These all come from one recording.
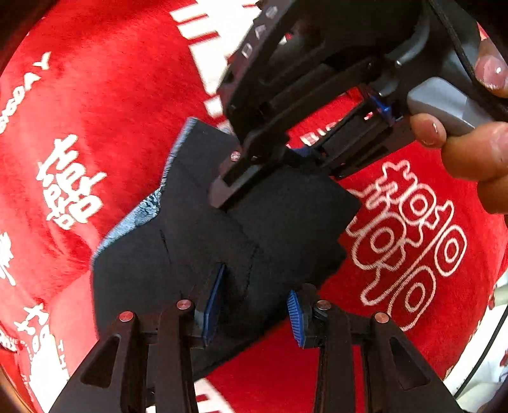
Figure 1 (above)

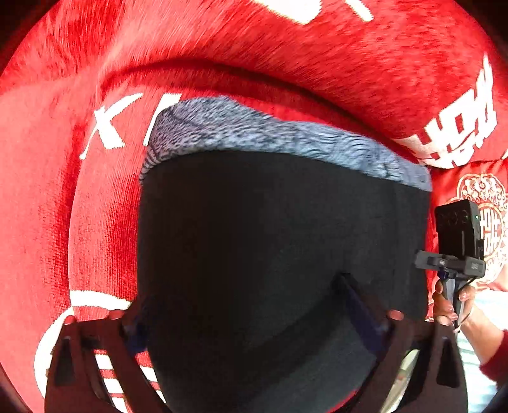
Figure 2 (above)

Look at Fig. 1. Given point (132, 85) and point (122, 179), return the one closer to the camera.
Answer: point (132, 85)
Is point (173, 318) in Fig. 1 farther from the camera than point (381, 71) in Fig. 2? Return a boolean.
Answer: false
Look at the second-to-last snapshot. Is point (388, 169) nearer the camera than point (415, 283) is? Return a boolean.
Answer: false
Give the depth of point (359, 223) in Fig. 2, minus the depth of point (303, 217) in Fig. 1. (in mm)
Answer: 31 millimetres
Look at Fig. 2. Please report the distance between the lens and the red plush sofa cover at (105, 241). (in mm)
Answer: 116 millimetres
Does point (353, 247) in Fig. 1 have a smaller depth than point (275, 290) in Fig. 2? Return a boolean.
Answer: false
